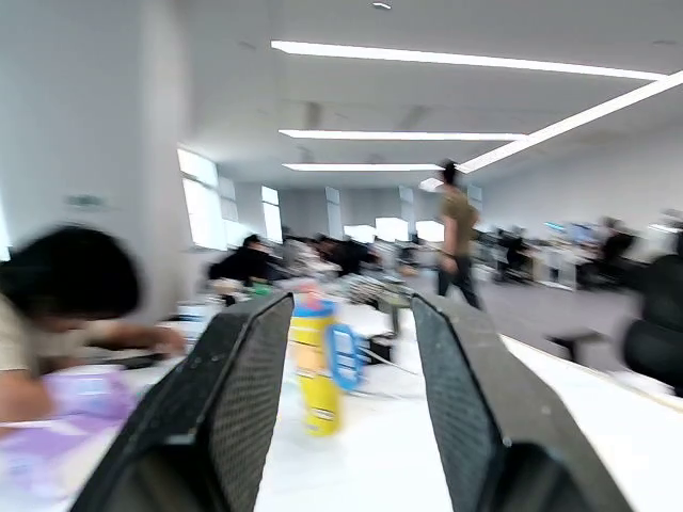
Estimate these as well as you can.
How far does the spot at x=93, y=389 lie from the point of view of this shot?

0.481 m

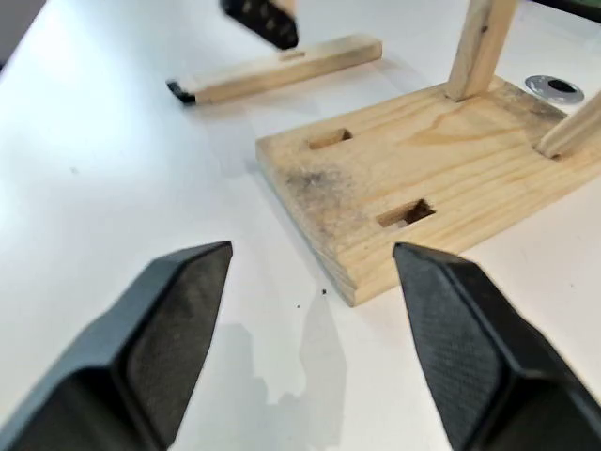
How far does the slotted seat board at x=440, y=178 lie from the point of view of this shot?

0.183 m

